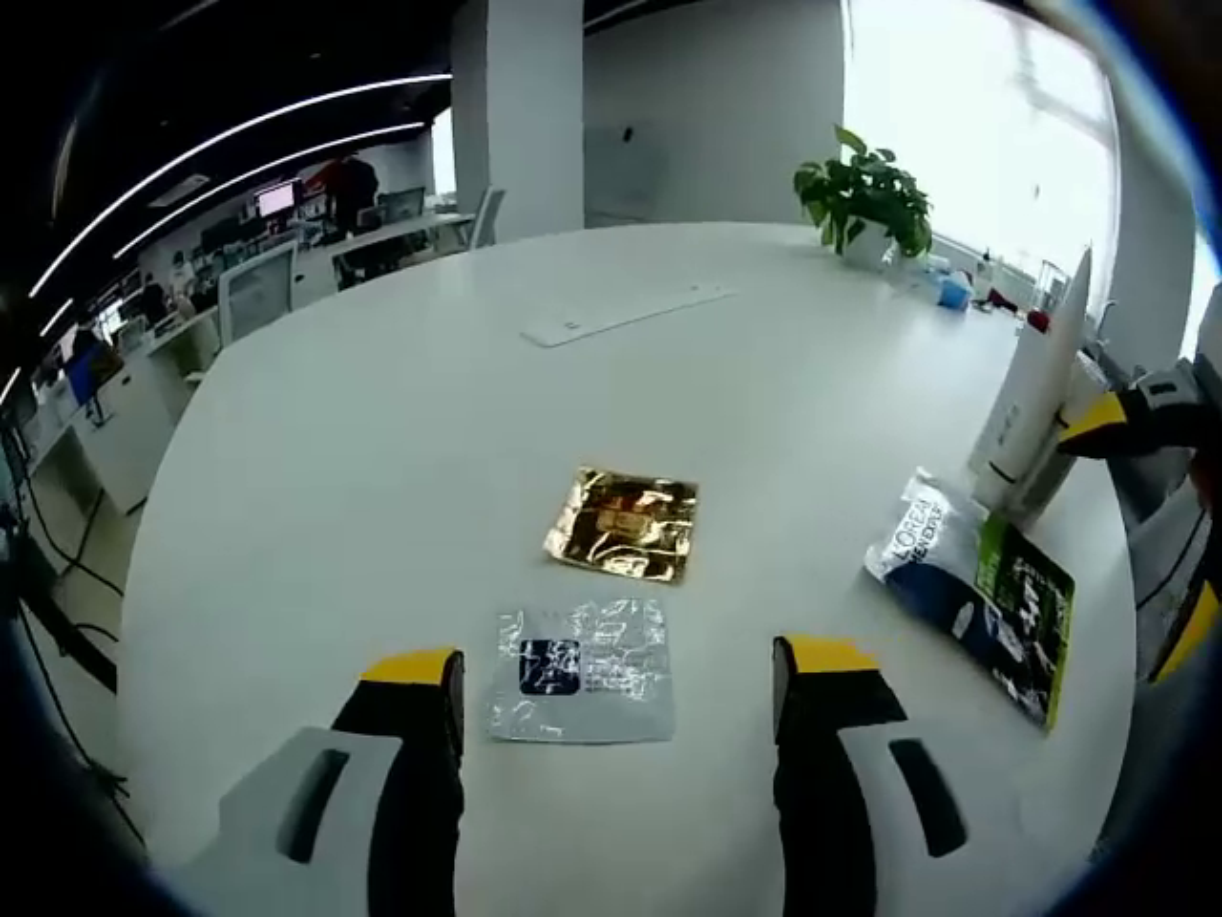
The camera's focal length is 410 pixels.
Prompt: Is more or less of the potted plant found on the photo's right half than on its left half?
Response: more

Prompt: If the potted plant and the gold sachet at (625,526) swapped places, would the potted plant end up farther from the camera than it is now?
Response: no

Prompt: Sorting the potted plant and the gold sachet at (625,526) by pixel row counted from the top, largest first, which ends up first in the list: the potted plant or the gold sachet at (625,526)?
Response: the gold sachet

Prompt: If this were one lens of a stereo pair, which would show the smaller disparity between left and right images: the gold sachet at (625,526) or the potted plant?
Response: the potted plant

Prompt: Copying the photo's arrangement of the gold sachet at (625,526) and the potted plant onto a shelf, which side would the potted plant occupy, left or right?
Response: right

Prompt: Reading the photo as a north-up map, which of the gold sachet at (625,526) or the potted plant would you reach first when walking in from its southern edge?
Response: the gold sachet

